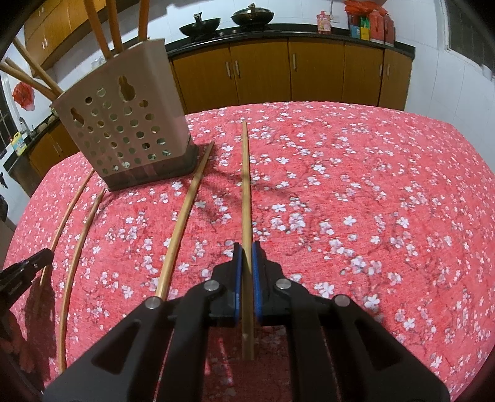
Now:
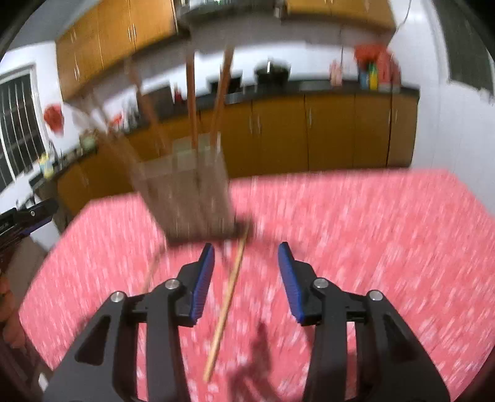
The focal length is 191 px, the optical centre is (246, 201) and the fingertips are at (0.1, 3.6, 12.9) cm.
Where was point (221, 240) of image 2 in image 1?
[170, 179]
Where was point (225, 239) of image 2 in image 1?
[176, 177]
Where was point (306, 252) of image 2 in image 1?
[292, 186]
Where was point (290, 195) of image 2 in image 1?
[267, 122]
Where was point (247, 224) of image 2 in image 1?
[206, 155]
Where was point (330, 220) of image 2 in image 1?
[321, 151]
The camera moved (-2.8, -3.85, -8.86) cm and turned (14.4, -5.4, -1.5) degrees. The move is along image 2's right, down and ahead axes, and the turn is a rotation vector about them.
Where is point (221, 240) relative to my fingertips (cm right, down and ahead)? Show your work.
Match in image 1: (170, 179)
Lens distortion: too large to triangulate
Depth ≈ 28.6 cm
Right of the camera ≈ -4.0 cm
Down from the camera ≈ 5.9 cm
From the fingertips = (right, down, depth) - fingertips = (-4.0, 5.9, 28.6) - (0.1, 3.6, 12.9) = (-4.1, 2.3, 15.7) cm
Between the fingers? no
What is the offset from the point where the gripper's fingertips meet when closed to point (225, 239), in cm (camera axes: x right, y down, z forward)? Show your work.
Match in image 1: (176, 177)
Lens distortion: too large to triangulate
Depth ≈ 28.8 cm
Right of the camera = (x - centre x) × depth / focal length = (225 - 246) × 28.8 / 191 = -3.2 cm
Down from the camera = (y - centre y) × depth / focal length = (239 - 201) × 28.8 / 191 = 5.7 cm
From the fingertips = (right, down, depth) - fingertips = (-3.2, 5.7, 28.8) - (0.1, 3.6, 12.9) = (-3.3, 2.1, 15.9) cm
Between the fingers? no
